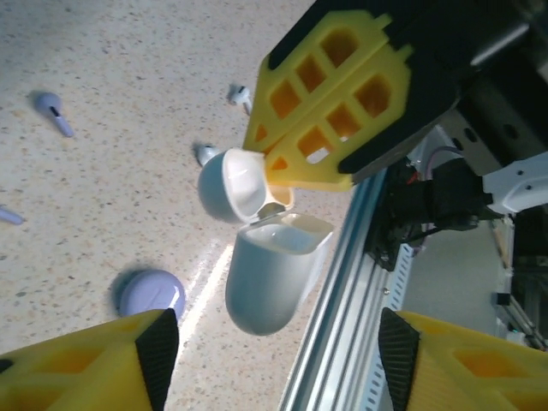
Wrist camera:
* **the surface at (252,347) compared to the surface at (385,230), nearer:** the surface at (252,347)
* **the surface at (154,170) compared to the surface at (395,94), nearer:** the surface at (395,94)
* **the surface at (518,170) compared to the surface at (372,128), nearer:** the surface at (372,128)
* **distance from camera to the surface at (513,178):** 0.368 metres
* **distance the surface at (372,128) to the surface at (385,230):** 0.412 metres
